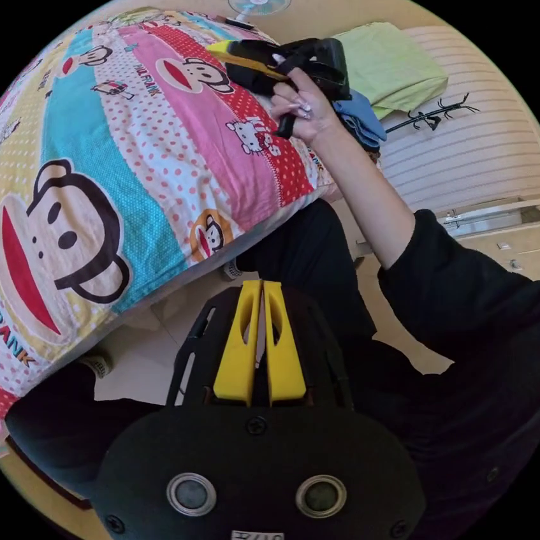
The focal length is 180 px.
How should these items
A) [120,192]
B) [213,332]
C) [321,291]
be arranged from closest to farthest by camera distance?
[213,332], [120,192], [321,291]

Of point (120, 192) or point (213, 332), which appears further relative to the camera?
point (120, 192)

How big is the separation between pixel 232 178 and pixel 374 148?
59.7 centimetres

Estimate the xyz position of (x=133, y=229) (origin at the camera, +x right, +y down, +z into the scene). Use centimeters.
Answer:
(-14.0, -4.5, 15.3)

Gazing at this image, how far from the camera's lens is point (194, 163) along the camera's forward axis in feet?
0.68

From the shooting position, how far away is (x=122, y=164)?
0.492 ft

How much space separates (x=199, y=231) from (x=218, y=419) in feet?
0.67

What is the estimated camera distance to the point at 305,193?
1.186 ft

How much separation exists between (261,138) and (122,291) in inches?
12.93

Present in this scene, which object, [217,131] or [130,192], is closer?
[130,192]

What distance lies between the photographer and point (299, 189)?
1.135 ft

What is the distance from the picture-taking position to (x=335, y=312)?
0.34m

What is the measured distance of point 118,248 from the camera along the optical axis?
14.2 centimetres

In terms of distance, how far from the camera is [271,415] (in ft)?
0.15

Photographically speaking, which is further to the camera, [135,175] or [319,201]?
[319,201]

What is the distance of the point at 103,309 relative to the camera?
0.14 metres

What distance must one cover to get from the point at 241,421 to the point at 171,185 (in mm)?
232

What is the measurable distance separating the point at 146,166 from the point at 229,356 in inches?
9.15

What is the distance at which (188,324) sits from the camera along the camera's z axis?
723 millimetres

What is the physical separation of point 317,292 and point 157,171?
1.111ft

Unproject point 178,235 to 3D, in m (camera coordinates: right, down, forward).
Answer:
(-0.106, -0.042, 0.192)

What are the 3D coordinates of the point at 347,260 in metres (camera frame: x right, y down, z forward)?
(0.172, -0.023, 0.380)

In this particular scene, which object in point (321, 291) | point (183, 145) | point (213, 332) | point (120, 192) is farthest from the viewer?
point (321, 291)
